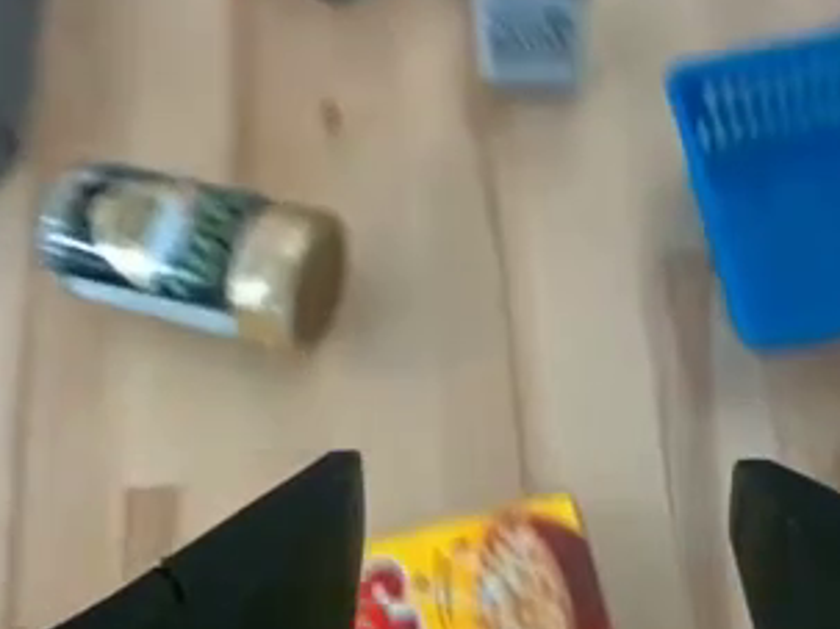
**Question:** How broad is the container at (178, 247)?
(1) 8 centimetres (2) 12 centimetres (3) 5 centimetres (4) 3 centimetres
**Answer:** (3)

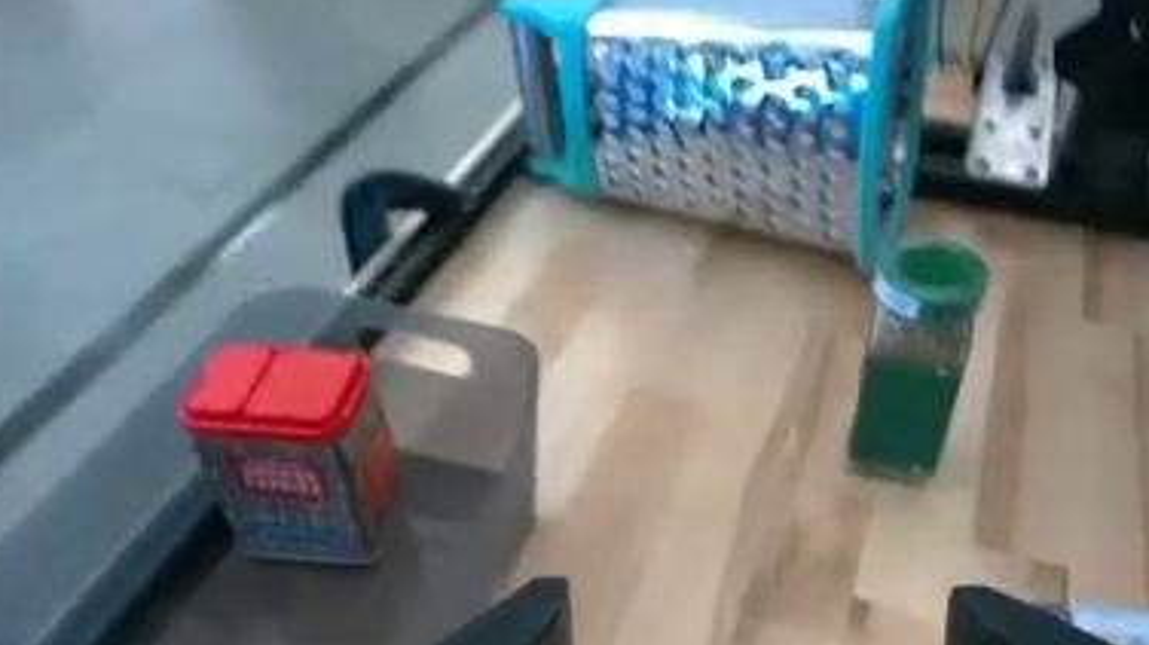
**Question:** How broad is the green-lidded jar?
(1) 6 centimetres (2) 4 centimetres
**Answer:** (2)

